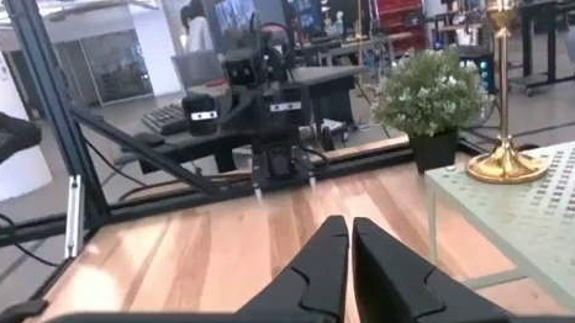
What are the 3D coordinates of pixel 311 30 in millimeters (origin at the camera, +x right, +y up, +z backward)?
(266, 1430, -4375)

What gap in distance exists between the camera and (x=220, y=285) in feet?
1.642

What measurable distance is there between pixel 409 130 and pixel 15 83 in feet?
12.982

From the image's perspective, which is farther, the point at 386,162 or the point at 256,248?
the point at 386,162

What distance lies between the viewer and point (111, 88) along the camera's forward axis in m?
4.376

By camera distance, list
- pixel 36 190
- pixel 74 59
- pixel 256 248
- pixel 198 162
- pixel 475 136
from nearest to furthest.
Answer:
pixel 256 248 < pixel 475 136 < pixel 198 162 < pixel 36 190 < pixel 74 59

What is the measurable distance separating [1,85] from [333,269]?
168.28 inches

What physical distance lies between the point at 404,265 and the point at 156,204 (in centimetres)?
75.7

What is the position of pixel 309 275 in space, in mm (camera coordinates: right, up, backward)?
(4, -20, -71)

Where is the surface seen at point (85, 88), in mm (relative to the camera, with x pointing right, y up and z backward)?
(-2100, 766, -4309)

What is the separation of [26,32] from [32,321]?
446mm

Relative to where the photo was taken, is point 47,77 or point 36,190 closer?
point 47,77

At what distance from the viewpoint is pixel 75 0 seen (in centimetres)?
412.7

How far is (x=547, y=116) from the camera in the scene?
3275mm

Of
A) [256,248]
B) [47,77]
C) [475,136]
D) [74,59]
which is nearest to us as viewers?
[256,248]

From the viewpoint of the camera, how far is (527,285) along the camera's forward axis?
1.263 feet

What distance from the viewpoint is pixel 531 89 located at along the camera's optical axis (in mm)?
4097

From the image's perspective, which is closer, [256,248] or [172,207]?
[256,248]

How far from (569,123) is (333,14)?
255.3 cm

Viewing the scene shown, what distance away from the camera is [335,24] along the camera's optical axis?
4.405 meters

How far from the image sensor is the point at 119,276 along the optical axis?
0.573 meters

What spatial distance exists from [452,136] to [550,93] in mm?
4146

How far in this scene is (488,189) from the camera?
0.312 m
